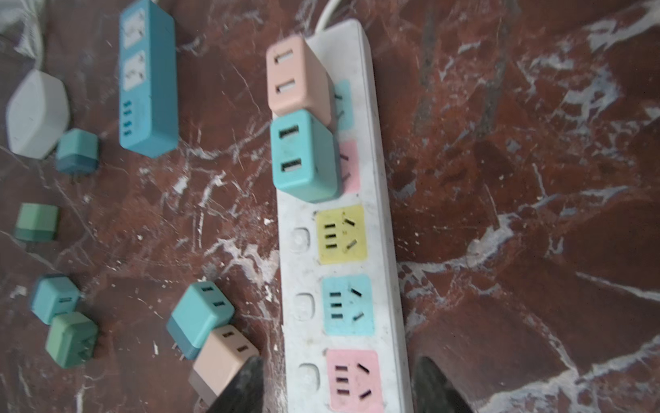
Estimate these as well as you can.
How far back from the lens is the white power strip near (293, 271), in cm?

19.1 cm

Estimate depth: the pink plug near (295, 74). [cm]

15.4 cm

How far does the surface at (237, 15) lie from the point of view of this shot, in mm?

292 mm

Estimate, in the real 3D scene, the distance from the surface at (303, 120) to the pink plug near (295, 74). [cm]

2.6 cm

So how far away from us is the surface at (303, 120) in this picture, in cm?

14.9 cm

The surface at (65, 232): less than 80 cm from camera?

yes

